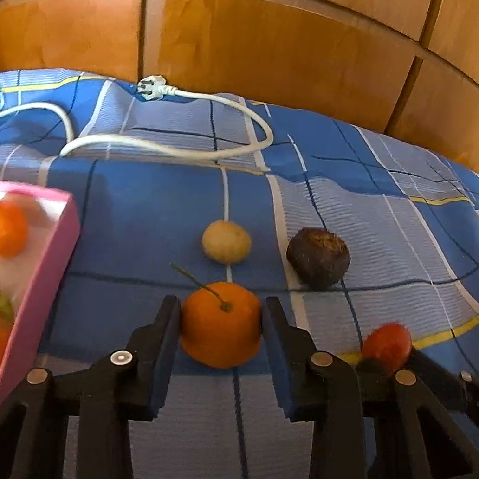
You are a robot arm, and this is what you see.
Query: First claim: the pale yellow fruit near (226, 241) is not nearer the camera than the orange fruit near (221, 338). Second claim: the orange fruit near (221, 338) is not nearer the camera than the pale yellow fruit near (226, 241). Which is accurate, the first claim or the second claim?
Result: the first claim
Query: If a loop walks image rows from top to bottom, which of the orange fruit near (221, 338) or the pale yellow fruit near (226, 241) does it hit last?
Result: the orange fruit
